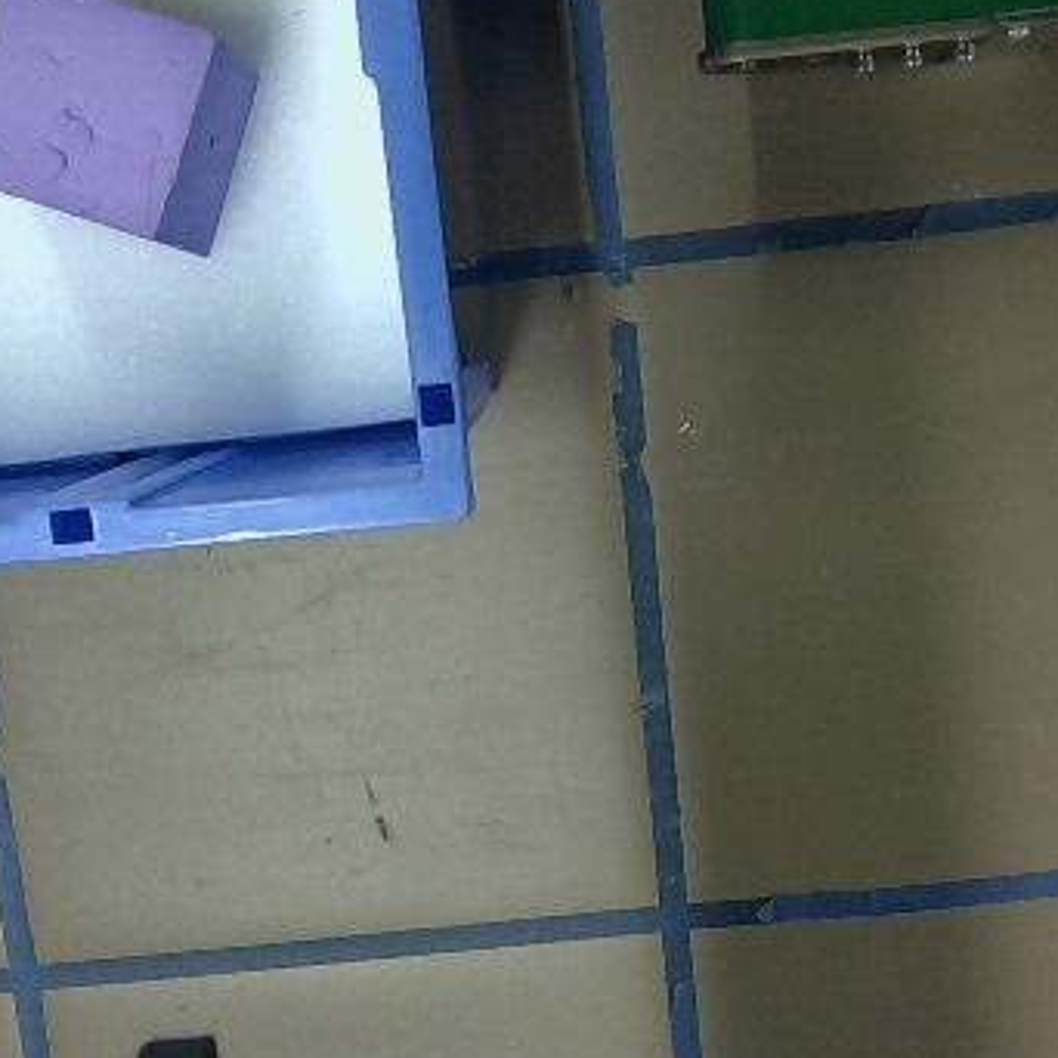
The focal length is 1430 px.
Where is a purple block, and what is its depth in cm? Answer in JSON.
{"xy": [106, 116], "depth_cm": 38.8}
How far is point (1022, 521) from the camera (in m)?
0.492
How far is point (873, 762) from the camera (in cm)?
50.7
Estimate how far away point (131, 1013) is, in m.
0.532
